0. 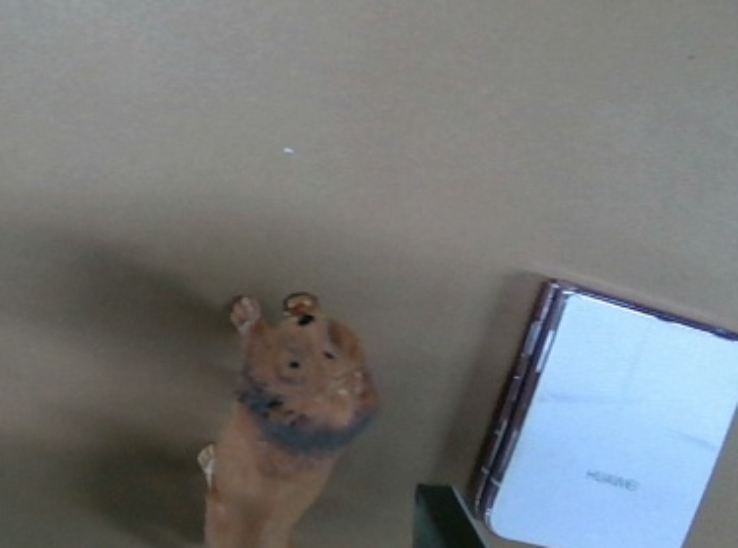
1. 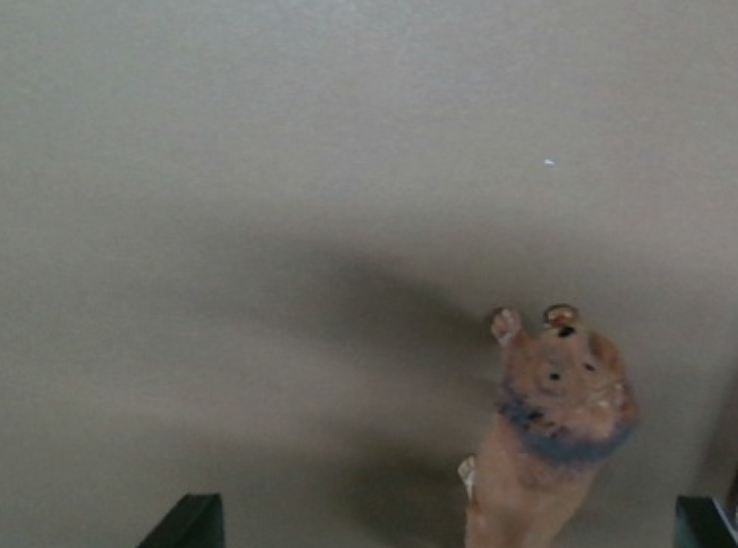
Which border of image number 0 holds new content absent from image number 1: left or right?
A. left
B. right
B. right
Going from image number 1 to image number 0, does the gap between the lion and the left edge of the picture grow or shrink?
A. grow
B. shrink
B. shrink
